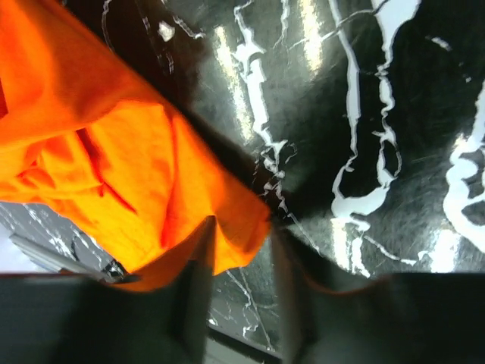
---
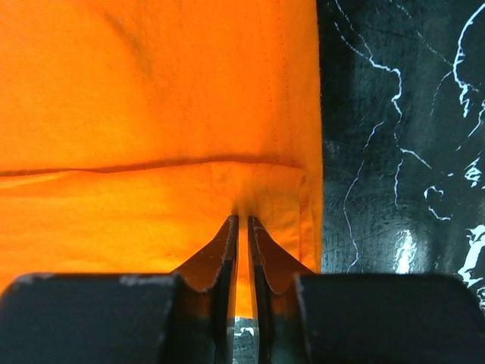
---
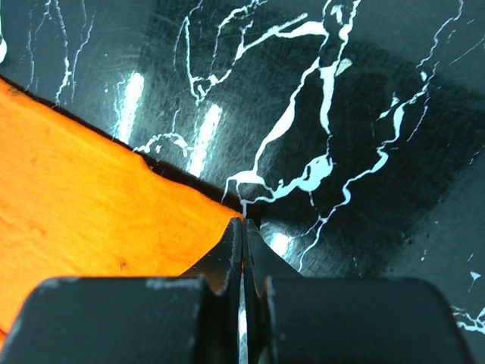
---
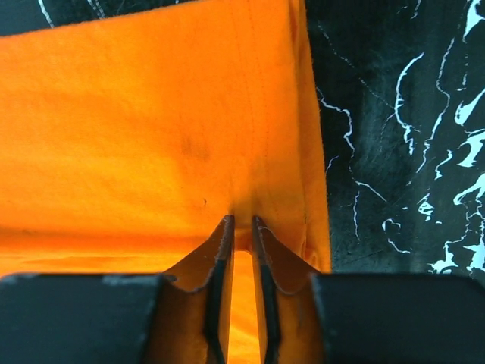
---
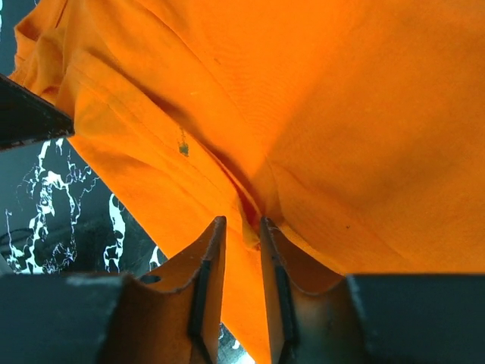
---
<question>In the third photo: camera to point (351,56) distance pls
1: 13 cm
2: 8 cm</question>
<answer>1: 13 cm</answer>
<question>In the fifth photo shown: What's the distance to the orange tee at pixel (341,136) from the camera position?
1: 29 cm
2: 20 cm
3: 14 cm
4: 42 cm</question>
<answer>3: 14 cm</answer>
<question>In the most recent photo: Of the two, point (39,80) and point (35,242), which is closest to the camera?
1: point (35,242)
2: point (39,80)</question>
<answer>2: point (39,80)</answer>
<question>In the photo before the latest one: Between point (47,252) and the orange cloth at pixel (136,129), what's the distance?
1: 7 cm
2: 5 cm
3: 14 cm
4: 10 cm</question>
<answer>4: 10 cm</answer>
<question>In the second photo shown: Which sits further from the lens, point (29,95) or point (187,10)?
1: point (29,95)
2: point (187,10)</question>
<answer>1: point (29,95)</answer>
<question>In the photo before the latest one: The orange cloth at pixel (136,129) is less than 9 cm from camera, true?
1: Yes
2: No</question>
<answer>2: No</answer>
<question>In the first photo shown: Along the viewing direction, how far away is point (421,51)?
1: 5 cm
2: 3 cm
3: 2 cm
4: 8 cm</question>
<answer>4: 8 cm</answer>
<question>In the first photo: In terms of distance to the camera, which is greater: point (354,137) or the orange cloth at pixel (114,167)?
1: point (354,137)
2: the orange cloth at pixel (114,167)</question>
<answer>2: the orange cloth at pixel (114,167)</answer>
